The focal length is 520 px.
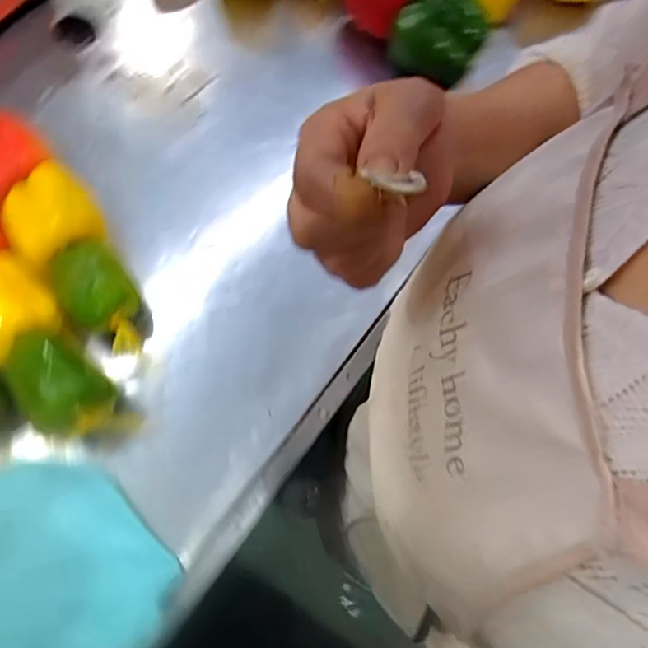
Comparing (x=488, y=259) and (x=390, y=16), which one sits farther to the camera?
(x=390, y=16)

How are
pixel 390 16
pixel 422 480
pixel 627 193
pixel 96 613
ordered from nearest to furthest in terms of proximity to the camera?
pixel 627 193, pixel 422 480, pixel 96 613, pixel 390 16

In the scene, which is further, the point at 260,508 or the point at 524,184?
the point at 260,508

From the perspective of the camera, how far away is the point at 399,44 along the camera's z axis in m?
0.658

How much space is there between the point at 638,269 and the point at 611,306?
0.053 feet

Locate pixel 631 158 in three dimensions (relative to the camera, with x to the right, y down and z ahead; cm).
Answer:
(12.8, -6.7, 24.5)

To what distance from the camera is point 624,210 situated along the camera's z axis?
233mm

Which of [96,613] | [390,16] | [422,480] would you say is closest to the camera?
[422,480]

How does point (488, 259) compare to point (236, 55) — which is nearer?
point (488, 259)

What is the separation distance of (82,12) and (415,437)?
2.315ft

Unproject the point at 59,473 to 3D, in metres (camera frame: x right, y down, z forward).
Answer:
(-0.267, 0.151, 0.480)

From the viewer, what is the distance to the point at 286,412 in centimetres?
54.9

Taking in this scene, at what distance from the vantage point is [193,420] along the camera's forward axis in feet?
1.751

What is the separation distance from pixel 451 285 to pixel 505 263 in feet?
0.117

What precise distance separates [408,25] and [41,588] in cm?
71.4

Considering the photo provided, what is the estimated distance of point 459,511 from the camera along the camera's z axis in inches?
9.40

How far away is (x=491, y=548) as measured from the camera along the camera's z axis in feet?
0.709

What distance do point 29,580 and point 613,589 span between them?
0.481m

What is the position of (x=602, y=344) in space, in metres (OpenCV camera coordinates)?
(0.107, 0.010, 0.215)

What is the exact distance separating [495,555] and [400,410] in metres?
0.107

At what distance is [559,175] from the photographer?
10.43 inches

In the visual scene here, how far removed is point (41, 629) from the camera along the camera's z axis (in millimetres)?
422

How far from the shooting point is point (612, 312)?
8.56 inches
